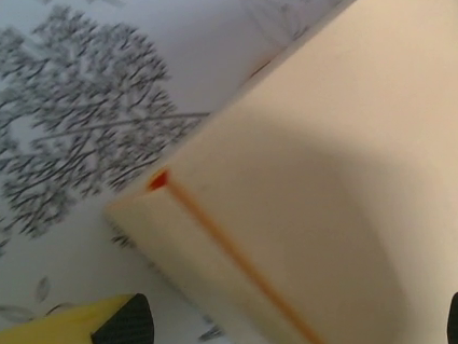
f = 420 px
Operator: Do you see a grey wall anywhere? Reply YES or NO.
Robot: NO
Operator: Point to the box, then give the depth in m.
Robot: (374, 180), 0.103 m
